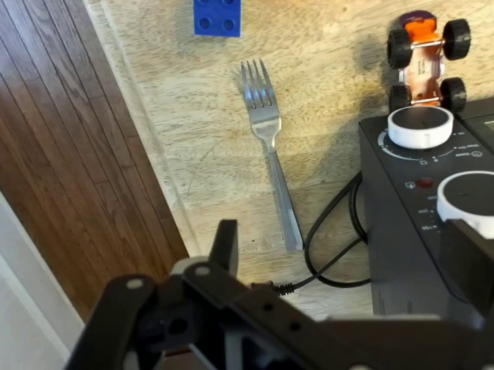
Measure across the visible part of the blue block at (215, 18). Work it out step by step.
True size ≈ 3.1 cm
Opposite edges: (194, 18), (240, 18)
Apparent size = 240 − 194 = 46 px
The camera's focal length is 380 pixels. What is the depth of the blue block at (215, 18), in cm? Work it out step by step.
Distance = focal length × true size ÷ apparent size = 380 × 3.1 ÷ 46 = 25.6 cm
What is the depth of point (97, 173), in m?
1.39
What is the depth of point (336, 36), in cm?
30.4
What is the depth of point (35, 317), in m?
1.47
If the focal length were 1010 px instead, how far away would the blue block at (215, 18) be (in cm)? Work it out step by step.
Distance = focal length × true size ÷ apparent size = 1010 × 3.1 ÷ 46 = 68.1 cm
